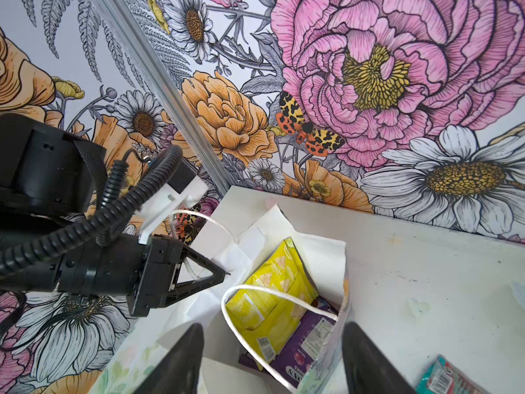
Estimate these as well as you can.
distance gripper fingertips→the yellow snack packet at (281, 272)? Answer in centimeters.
The yellow snack packet at (281, 272) lies roughly 23.6cm from the fingertips.
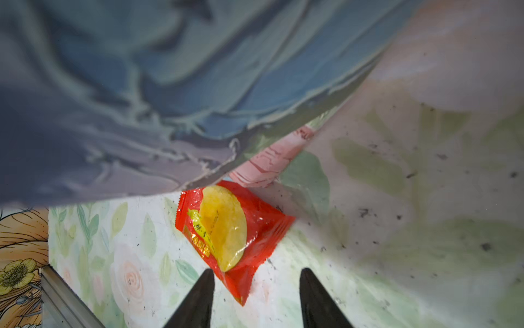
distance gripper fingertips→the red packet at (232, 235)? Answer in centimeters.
The red packet at (232, 235) lies roughly 3.9cm from the fingertips.
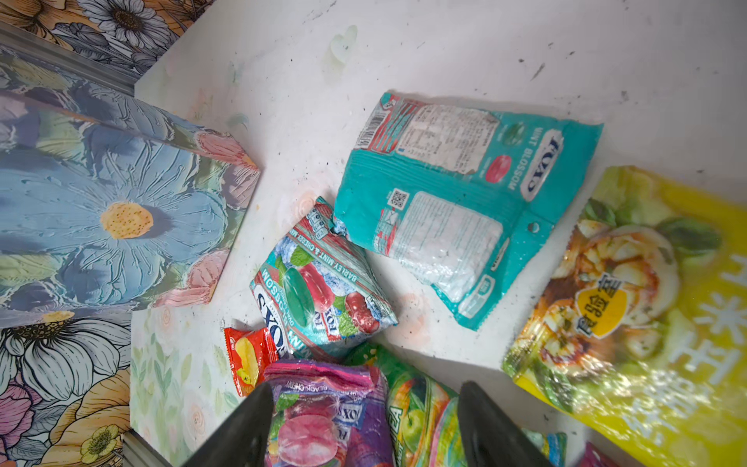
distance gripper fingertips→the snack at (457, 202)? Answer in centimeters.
The snack at (457, 202) lies roughly 11.4cm from the fingertips.
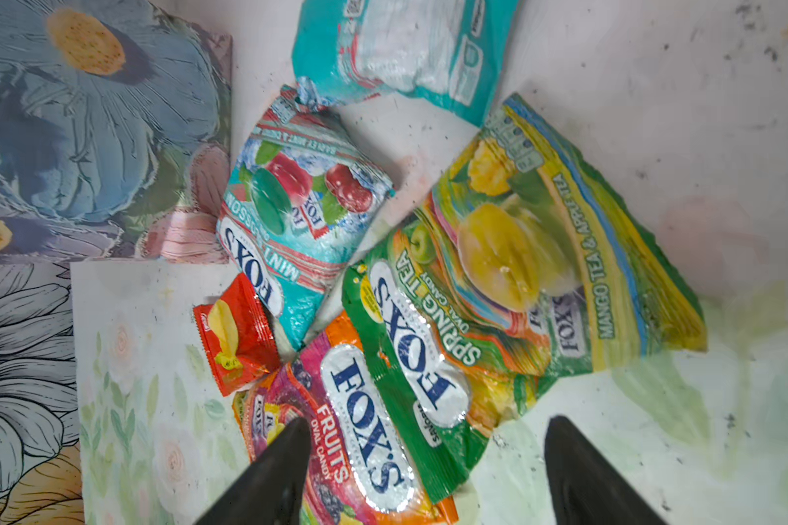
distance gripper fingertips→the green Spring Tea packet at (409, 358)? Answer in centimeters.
The green Spring Tea packet at (409, 358) lies roughly 8.8cm from the fingertips.
